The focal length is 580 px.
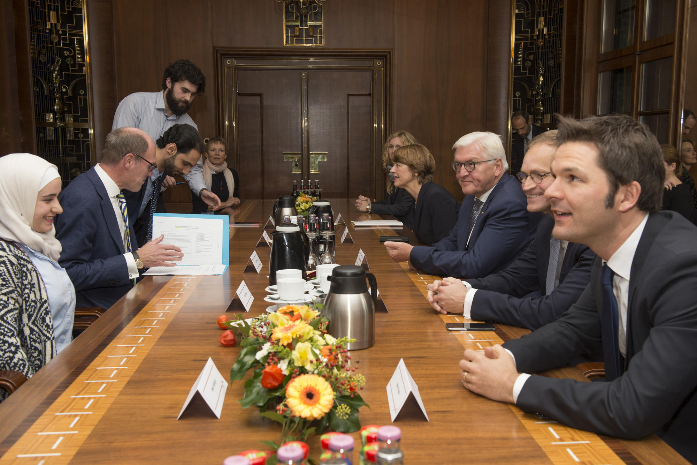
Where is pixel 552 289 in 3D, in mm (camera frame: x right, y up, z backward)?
(784, -219, -2211)

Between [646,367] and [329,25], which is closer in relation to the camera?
[646,367]

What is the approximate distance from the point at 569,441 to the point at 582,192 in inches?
22.5

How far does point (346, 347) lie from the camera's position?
5.05 feet

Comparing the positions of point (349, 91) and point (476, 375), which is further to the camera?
point (349, 91)

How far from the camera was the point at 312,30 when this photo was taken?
23.8 feet

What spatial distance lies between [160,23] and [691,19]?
18.8ft

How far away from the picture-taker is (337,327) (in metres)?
1.54

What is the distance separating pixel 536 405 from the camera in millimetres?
1191

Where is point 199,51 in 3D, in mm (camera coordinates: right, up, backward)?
(-1860, 2253, -7172)

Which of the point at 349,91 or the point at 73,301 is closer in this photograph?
the point at 73,301

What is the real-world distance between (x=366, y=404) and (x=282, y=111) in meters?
6.82

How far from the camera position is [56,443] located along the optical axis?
1.08 m

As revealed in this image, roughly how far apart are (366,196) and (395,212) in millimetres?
2757

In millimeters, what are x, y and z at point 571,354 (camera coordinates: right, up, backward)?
(584, -319, -1508)

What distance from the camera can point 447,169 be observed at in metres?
7.66

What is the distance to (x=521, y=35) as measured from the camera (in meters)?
7.16

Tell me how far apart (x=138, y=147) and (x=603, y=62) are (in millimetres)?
5154

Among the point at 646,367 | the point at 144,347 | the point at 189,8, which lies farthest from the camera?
the point at 189,8

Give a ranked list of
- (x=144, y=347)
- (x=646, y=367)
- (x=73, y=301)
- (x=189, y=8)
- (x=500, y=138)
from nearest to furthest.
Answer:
(x=646, y=367), (x=144, y=347), (x=73, y=301), (x=500, y=138), (x=189, y=8)

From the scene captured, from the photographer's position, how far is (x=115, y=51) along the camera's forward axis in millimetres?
7117

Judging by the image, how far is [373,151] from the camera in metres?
7.71

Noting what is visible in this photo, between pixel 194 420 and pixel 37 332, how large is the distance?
109 centimetres
